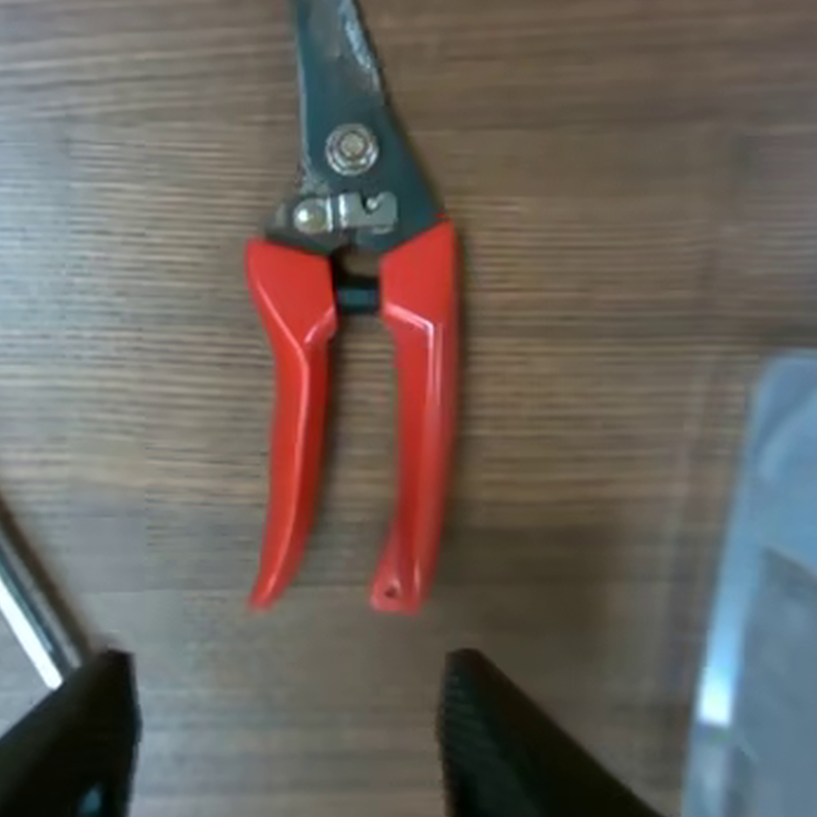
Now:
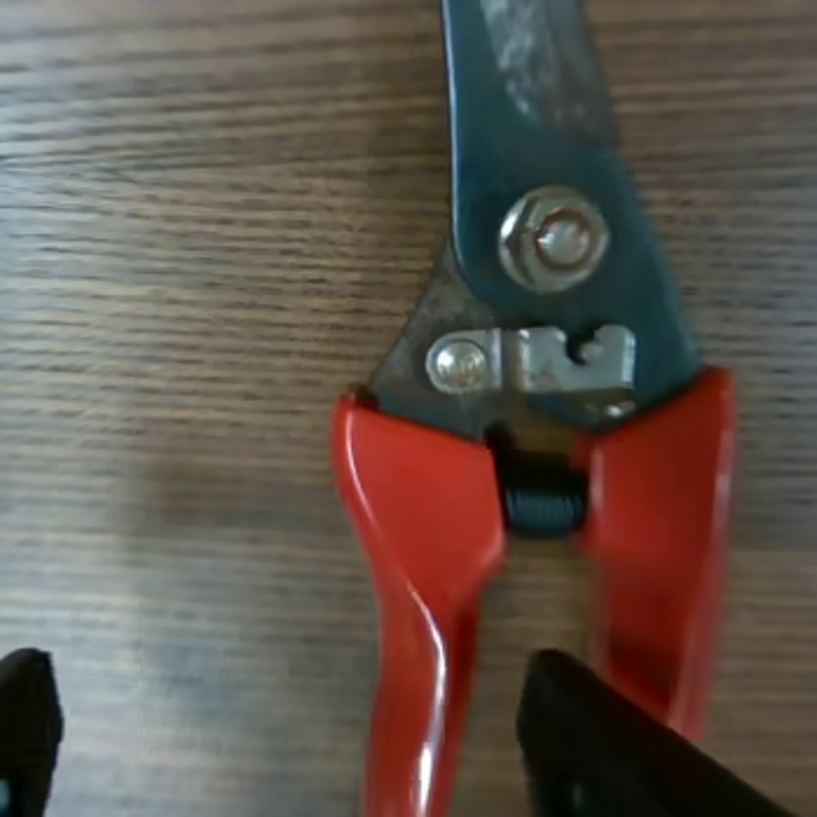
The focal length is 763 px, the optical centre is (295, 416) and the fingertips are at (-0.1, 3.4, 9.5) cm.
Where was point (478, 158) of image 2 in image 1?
[315, 108]
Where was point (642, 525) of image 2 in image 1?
[407, 299]
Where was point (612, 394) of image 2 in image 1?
[387, 227]
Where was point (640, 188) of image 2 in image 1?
[410, 129]
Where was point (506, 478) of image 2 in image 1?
[338, 280]
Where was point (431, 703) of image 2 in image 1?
[301, 391]
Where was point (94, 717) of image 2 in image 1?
[109, 453]
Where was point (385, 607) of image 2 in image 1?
[274, 344]
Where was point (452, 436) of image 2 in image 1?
[306, 253]
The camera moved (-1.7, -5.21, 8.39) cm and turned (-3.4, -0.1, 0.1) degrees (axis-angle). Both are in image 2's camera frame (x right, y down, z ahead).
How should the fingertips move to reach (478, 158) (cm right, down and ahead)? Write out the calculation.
In image 1: (315, 108)
Lens distortion: small
With the camera's turn undone = (315, 108) rotated by (3.4, 0.1, -0.1) degrees = (316, 54)
Disparity in x = 316 - 478 = -162 px
Pixels from centre = 316 - 295 = 21 px
Depth = (focal length * move right - pixels from centre * move ahead) / disparity = (763 * (-1.7) - 21 * 8.39) / (-162) = (-1297.1 - 176.19) / (-162) = -1473.29 / (-162) = 9.1 cm
Right of the camera = (x - centre x) * depth / focal length = (478 - 295) * 9.1 / 763 = 2.2 cm
Down from the camera = (y - centre y) * depth / focal length = (158 - 416) * 9.1 / 763 = -3.1 cm
From the fingertips = (right, down, depth) - fingertips = (2.2, -3.1, 9.1) - (-0.1, 3.4, 9.5) = (2.3, -6.5, -0.4) cm
If I closed now, would that point be between the fingertips? no
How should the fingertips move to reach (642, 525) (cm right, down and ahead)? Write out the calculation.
In image 1: (407, 299)
Lens distortion: small
With the camera's turn undone = (407, 299) rotated by (3.4, 0.1, -0.1) degrees = (409, 252)
Disparity in y = 252 - 525 = -273 px
Pixels from centre = 252 - 416 = -164 px
Depth = (focal length * move down - pixels from centre * move ahead) / disparity = (763 * (-5.21) - (-164) * 8.39) / (-273) = (-3975.23 - (-1375.96)) / (-273) = -2599.27 / (-273) = 9.5 cm
Right of the camera = (x - centre x) * depth / focal length = (642 - 295) * 9.5 / 763 = 4.3 cm
Down from the camera = (y - centre y) * depth / focal length = (525 - 416) * 9.5 / 763 = 1.4 cm
From the fingertips = (right, down, depth) - fingertips = (4.3, 1.4, 9.5) - (-0.1, 3.4, 9.5) = (4.4, -2.0, 0.0) cm
If I closed now, would that point be between the fingertips? no
